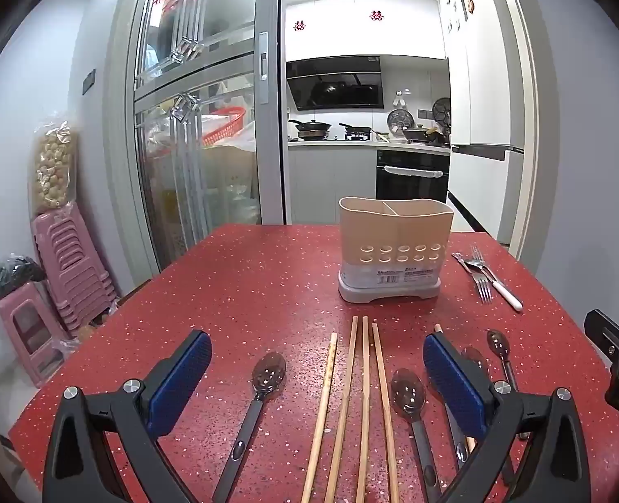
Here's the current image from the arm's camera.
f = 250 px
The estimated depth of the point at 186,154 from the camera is 739 millimeters.
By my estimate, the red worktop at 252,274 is 435 millimeters from the camera.
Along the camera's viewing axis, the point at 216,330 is 299 millimeters out.
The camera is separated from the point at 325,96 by 2172 millimeters.
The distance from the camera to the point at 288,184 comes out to 711 millimeters.
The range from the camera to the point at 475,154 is 792 millimeters.
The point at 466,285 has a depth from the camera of 364 millimeters.
